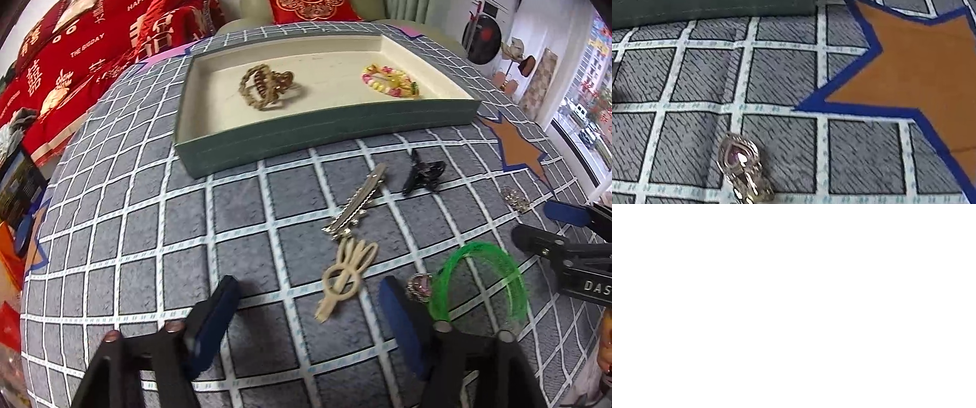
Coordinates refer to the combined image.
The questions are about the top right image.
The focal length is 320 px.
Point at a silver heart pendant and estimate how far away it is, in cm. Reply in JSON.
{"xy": [744, 170], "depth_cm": 13.1}
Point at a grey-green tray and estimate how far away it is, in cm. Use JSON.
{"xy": [642, 12], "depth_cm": 16.9}
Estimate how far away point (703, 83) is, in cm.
15.6
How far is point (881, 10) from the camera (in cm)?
18.4
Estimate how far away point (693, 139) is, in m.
0.14
